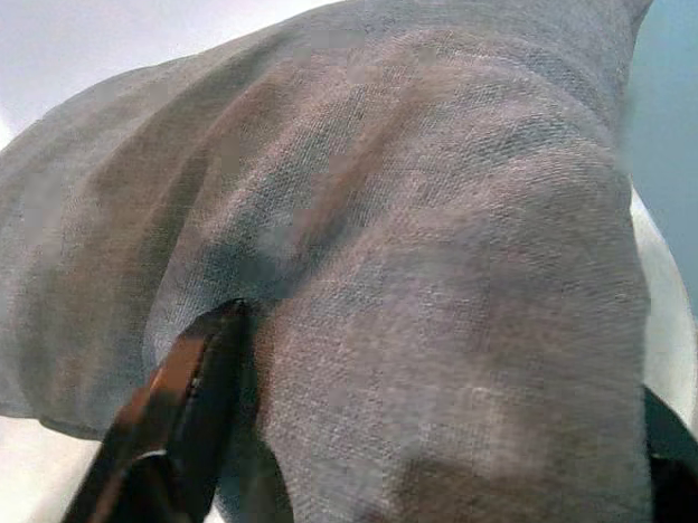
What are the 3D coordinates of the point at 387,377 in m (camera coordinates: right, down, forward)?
(0.006, 0.019, 0.074)

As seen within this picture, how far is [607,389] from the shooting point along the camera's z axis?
0.212 ft

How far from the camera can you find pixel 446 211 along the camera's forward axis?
3.23 inches

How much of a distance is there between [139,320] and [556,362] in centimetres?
9.5

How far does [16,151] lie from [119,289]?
11.6 centimetres

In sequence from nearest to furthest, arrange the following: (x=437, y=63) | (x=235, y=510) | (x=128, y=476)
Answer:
(x=128, y=476), (x=235, y=510), (x=437, y=63)

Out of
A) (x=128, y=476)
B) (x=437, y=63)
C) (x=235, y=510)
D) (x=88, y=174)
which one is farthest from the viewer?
(x=88, y=174)

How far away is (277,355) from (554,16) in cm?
13.3

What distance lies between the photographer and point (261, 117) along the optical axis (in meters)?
0.115

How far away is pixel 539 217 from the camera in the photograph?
76 mm

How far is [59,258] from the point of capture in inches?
5.09

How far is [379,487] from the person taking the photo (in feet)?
0.224

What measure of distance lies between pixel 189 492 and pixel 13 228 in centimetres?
12.3

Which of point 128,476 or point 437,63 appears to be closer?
point 128,476

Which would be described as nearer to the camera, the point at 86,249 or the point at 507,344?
the point at 507,344

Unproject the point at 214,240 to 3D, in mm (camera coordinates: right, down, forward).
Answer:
(-31, -5, 105)

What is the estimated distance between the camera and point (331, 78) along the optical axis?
12.2 cm

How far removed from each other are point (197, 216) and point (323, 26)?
83 millimetres

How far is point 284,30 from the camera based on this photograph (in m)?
0.155

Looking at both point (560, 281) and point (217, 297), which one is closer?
point (560, 281)

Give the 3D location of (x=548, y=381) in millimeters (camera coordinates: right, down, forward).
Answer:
(29, 17, 66)

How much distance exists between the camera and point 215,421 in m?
0.083

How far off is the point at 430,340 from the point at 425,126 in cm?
4.6
